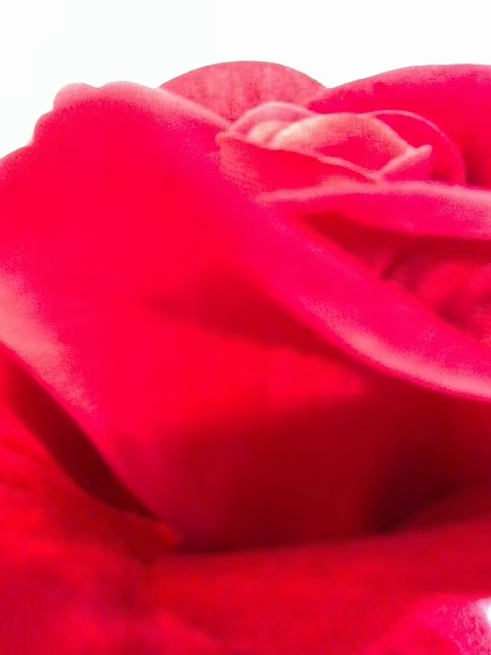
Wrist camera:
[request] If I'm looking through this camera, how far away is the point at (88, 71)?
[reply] 20.7 cm
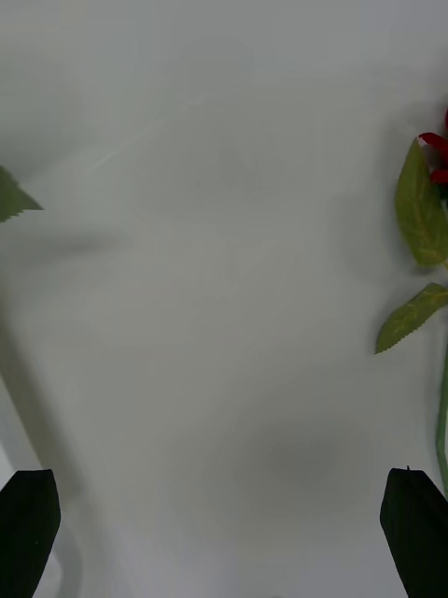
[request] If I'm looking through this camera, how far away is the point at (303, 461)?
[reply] 26.0 cm
